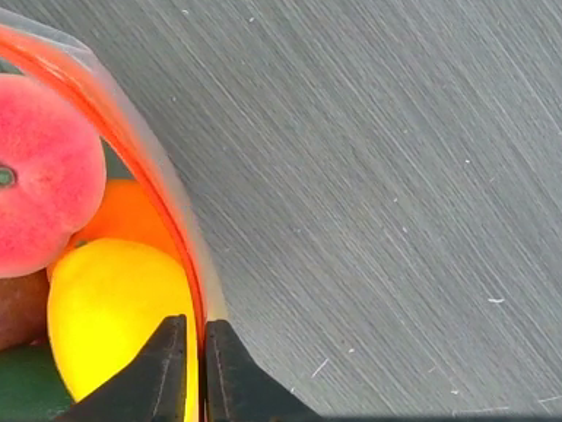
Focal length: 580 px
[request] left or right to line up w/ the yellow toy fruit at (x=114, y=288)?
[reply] left
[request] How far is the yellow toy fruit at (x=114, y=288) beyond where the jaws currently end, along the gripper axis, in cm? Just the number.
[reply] 3.8
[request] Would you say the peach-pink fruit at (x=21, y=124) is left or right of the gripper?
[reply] left
